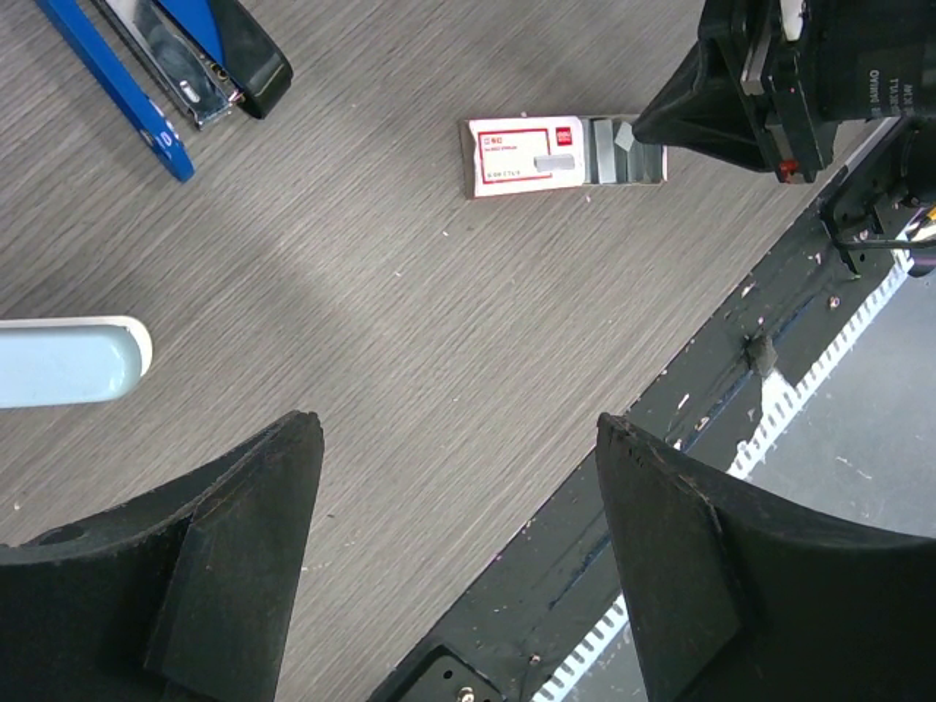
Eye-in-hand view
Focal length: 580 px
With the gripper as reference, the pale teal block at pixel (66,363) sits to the left.
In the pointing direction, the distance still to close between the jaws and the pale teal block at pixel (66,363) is 5.0 centimeters.
